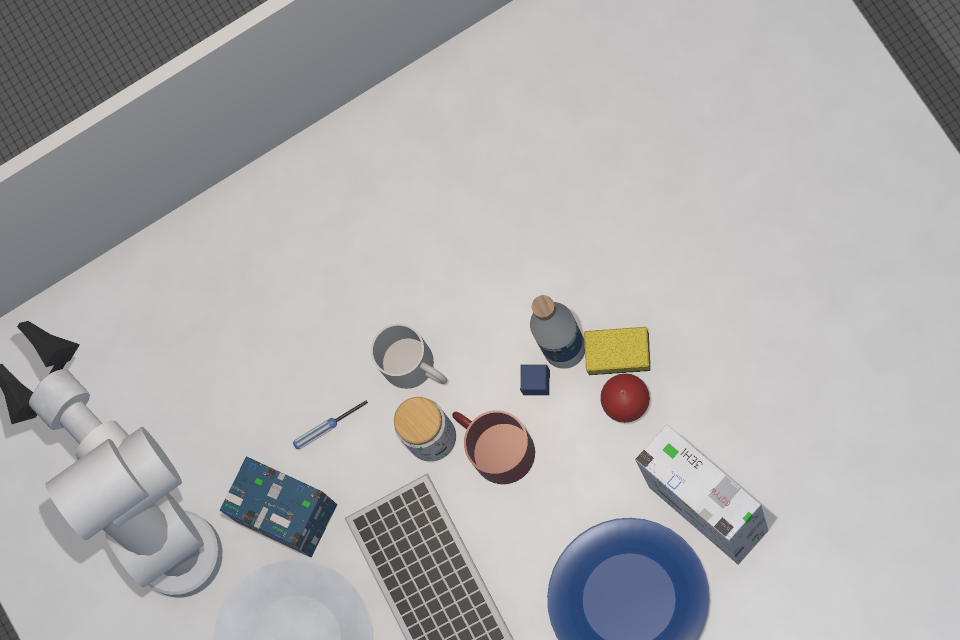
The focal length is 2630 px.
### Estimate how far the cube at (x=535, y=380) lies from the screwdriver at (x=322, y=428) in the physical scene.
Approx. 1.0 ft

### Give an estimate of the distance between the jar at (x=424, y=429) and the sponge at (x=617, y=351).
Approx. 1.0 ft

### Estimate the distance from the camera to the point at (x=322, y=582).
Approx. 11.9 ft

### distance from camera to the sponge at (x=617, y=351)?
Approx. 11.9 ft

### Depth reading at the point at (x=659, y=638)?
Approx. 11.6 ft

